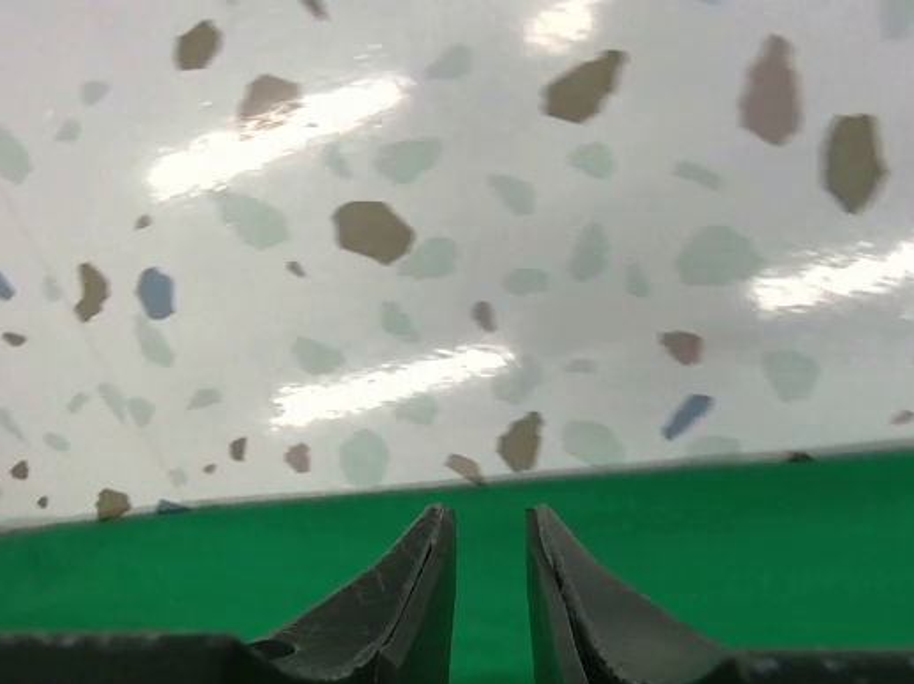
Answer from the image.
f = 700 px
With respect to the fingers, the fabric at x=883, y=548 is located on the right.
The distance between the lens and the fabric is 19.0 cm.
